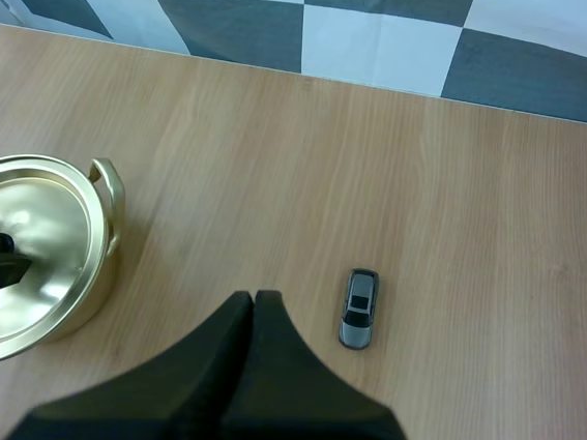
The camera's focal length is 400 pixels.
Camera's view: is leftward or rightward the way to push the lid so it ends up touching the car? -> Rightward
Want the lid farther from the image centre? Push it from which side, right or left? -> Right
